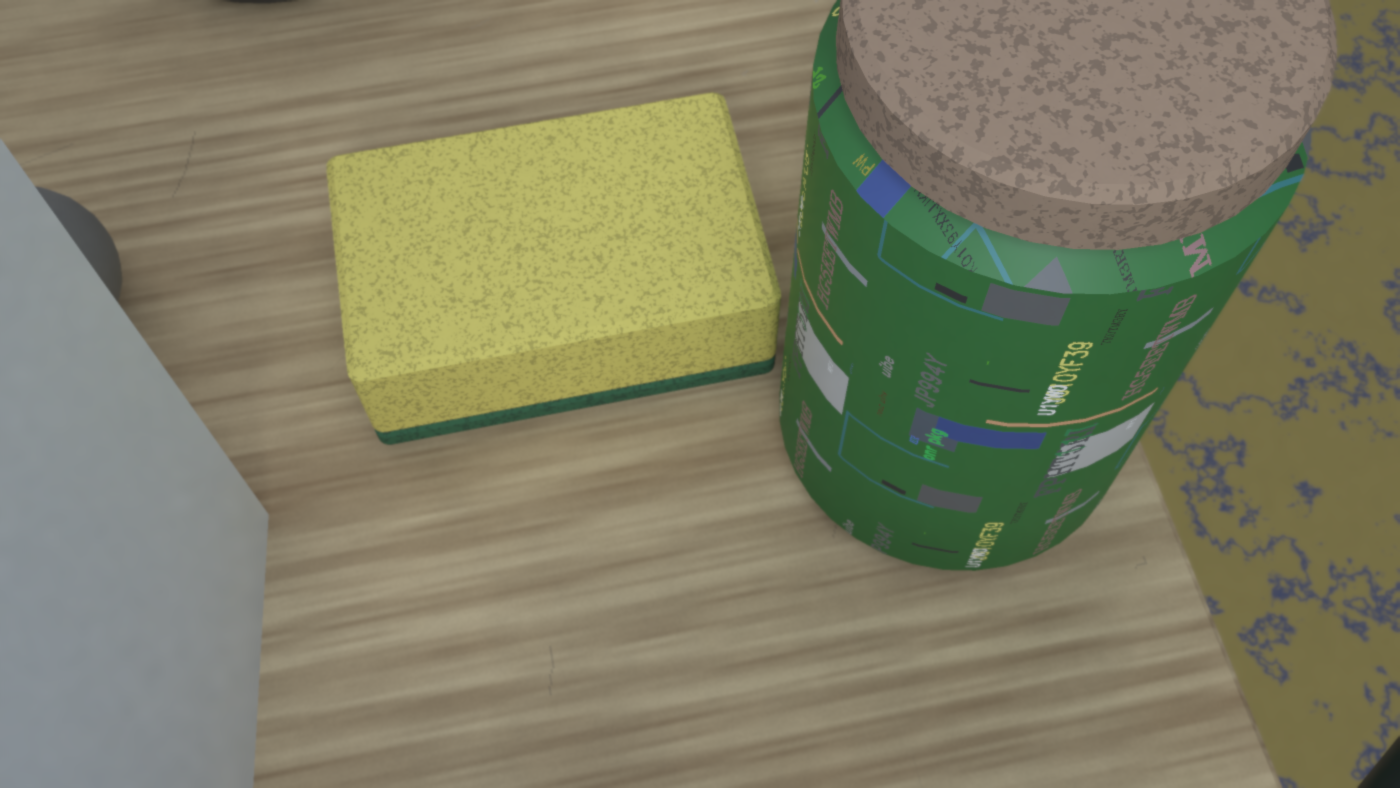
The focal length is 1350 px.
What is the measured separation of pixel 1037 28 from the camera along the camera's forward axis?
202 mm

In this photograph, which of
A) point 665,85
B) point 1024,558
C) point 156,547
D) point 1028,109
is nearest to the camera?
point 1028,109

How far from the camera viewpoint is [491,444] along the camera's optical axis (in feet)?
1.070

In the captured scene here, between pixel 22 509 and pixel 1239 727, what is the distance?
0.796 feet

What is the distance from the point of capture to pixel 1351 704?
3.440ft

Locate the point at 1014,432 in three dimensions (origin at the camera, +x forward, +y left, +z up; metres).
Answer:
(0.244, -0.057, -0.007)

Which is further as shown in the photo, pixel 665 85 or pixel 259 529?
pixel 665 85

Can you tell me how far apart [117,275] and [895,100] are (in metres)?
0.214

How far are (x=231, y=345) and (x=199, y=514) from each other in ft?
0.268

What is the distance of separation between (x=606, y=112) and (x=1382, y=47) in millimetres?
1292

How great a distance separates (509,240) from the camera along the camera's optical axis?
31.3cm

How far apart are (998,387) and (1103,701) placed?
0.102 meters

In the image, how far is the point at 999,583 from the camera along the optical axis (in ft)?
1.013

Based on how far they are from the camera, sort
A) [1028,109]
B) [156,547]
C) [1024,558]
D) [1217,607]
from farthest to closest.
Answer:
1. [1217,607]
2. [1024,558]
3. [156,547]
4. [1028,109]

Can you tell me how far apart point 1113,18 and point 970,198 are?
3.6 cm

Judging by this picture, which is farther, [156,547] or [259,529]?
[259,529]

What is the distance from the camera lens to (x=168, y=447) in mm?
255

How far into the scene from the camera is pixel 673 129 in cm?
32.8

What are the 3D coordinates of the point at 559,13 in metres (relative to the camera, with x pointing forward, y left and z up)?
(0.393, 0.041, 0.111)

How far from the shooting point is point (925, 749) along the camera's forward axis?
0.291m

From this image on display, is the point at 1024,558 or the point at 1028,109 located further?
the point at 1024,558

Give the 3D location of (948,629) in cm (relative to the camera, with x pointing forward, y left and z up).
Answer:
(30.4, -5.6, -5.3)

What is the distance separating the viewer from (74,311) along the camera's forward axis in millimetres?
217
